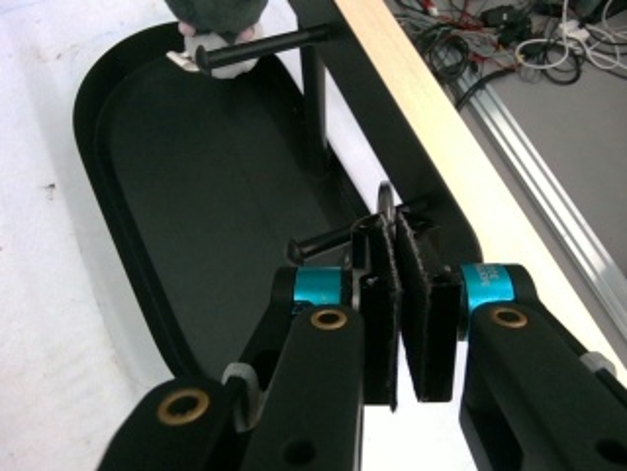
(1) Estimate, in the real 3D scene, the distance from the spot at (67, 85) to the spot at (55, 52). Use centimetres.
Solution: About 3 cm, straight-line.
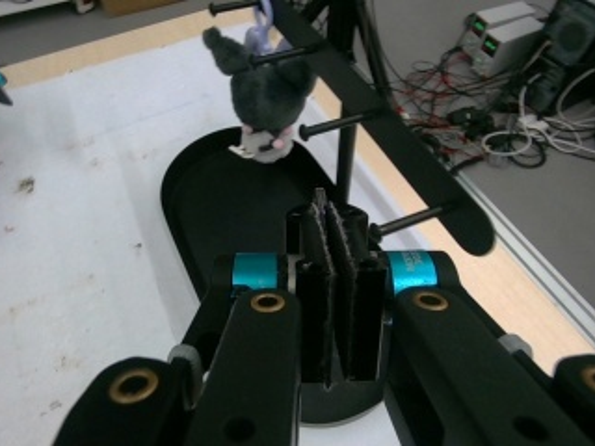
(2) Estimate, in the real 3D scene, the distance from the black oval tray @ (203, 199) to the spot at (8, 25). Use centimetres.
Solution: About 184 cm, straight-line.
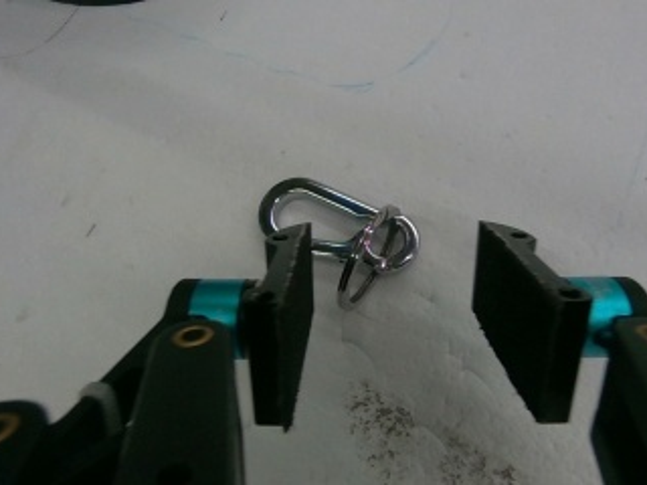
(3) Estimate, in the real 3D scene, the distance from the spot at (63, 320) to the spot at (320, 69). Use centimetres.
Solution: About 11 cm, straight-line.
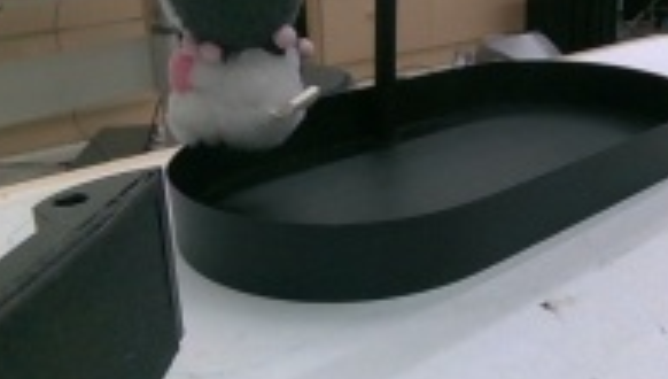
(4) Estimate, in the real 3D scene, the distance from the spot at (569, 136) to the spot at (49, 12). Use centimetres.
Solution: About 221 cm, straight-line.
